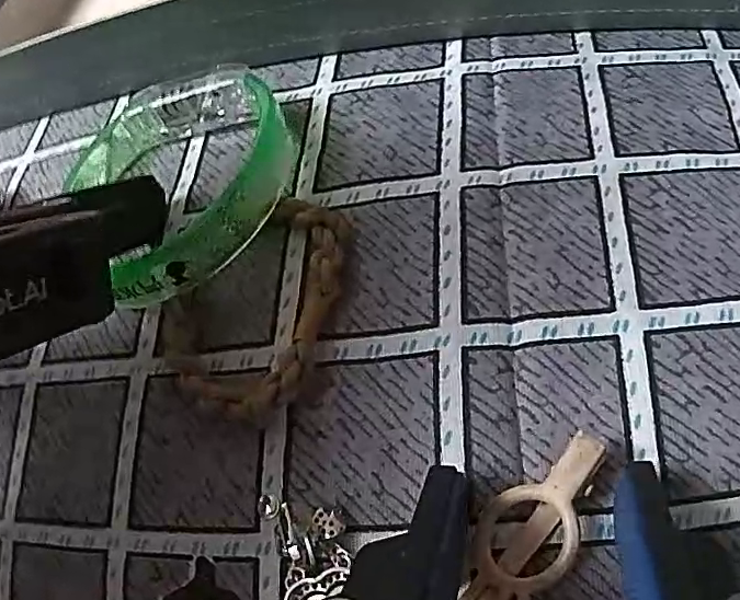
How far off is the spot at pixel (x=21, y=234) from whoever took this picture?
I'd say 110 mm.

How far would I have to move to get from the spot at pixel (x=21, y=234) to the spot at pixel (x=264, y=416) in a straight line?
It's about 66 mm.

Which is nearer in depth, the spot at pixel (x=650, y=485) or the spot at pixel (x=695, y=341)?
The closer one is the spot at pixel (x=650, y=485).

How far into the scene is the spot at pixel (x=264, y=416), counting from the camera?
About 147 mm.

Does the gap between the lens and the spot at pixel (x=328, y=348) exceed 340 mm? Reply YES or NO.
NO

Which is closer to the camera if you compare the spot at pixel (x=403, y=326) and the spot at pixel (x=155, y=64)?
Looks like the spot at pixel (x=403, y=326).

